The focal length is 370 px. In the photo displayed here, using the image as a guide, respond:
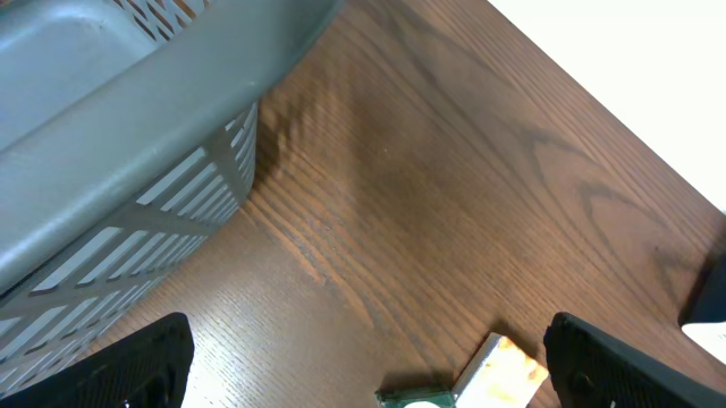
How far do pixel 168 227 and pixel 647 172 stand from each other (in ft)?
1.556

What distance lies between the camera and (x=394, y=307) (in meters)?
0.334

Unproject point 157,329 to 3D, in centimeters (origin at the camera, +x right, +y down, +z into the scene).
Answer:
(-4.8, 2.9, 8.5)

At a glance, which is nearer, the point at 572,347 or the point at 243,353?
the point at 572,347

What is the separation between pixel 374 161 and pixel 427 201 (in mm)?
63

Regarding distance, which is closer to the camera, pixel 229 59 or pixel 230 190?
pixel 229 59

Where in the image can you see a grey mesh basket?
(137, 113)

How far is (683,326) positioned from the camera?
375 mm

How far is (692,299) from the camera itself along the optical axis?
391mm

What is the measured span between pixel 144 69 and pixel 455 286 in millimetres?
318

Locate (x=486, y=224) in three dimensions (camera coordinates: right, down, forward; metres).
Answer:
(0.119, 0.020, 0.364)

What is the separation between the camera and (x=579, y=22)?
362mm

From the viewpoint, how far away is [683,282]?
1.291 ft

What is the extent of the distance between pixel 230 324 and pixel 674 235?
0.468 metres

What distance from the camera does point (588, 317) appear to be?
36.7 centimetres

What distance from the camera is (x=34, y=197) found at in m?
0.072

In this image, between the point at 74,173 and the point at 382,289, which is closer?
the point at 74,173

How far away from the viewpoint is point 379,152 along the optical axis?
0.357 metres
